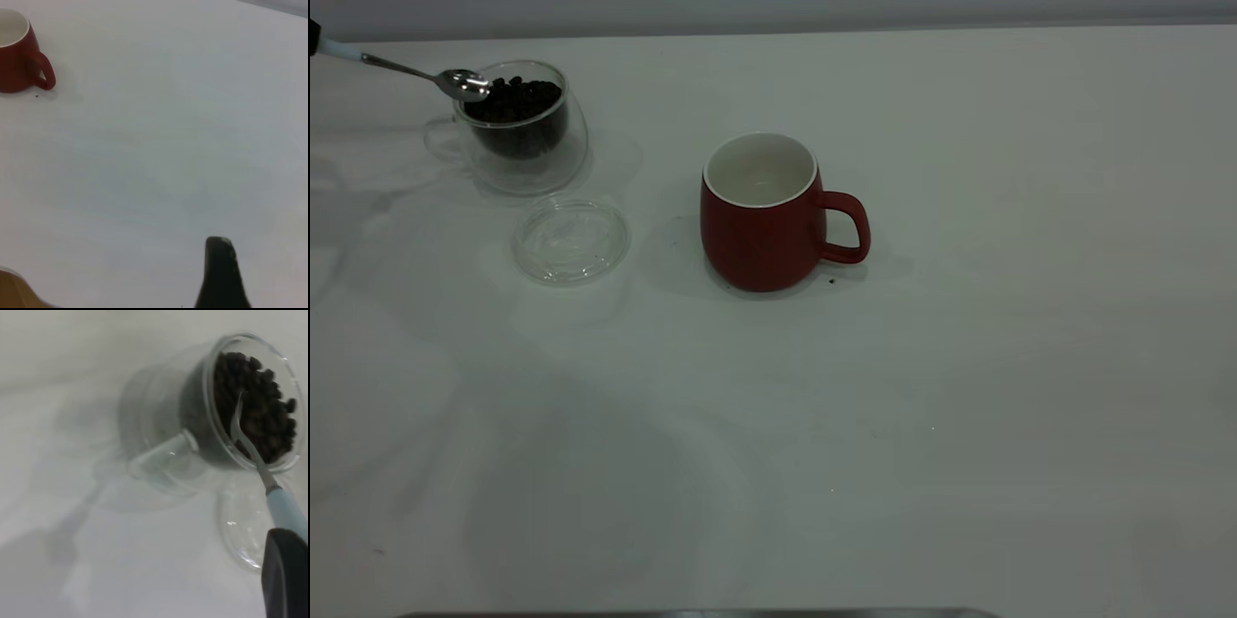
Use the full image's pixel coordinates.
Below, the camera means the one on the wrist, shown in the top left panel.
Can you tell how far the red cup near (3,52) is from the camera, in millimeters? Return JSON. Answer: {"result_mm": 503}
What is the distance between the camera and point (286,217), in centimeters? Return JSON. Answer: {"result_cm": 50.7}
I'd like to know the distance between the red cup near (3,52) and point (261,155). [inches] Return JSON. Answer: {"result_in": 14.6}
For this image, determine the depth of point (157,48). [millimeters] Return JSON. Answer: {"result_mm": 644}
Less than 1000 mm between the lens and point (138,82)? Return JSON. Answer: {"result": true}
